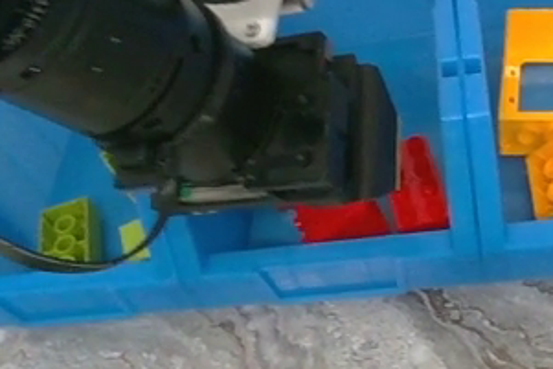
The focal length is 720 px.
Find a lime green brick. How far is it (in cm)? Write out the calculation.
Pixel: (70, 228)
Endpoints: (39, 230), (100, 230)
Span in pixels = 100 - 39 = 61 px
Physical span: about 3.9 cm
Distance = focal length * physical span / span in pixels = 720 * 3.9 / 61 = 46.0 cm
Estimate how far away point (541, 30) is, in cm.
46.4
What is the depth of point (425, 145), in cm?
42.8
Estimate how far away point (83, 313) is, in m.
0.396
